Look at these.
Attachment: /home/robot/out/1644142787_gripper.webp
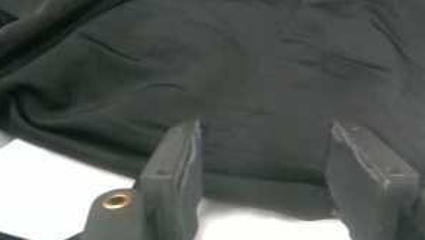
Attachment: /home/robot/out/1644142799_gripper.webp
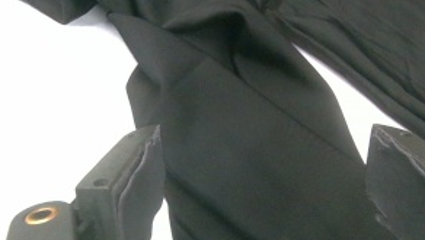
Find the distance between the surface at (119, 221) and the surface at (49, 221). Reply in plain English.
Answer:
0.5 in or so.
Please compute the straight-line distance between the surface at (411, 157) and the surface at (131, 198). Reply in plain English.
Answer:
Looks like 2.6 in.
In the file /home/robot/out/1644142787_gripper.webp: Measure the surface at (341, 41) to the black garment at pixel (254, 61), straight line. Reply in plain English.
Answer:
About 2.2 in.
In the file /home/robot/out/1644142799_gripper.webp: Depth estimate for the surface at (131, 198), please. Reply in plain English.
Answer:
It's about 2.9 in away.
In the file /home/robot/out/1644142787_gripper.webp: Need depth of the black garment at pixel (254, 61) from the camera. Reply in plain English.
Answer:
Its depth is about 6.5 in.
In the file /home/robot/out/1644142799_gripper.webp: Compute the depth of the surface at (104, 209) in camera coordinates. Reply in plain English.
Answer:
About 2.6 in from the camera.
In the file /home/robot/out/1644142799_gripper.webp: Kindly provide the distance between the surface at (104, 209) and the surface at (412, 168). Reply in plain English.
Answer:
Close to 2.8 in.
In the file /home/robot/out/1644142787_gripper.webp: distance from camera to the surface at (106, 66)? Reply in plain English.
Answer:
It's about 5.9 in away.
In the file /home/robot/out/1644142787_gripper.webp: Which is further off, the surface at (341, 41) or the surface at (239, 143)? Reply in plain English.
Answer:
The surface at (341, 41) is the more distant one.
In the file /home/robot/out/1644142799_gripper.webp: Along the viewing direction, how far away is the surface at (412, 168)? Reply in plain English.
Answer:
Roughly 2.8 in.
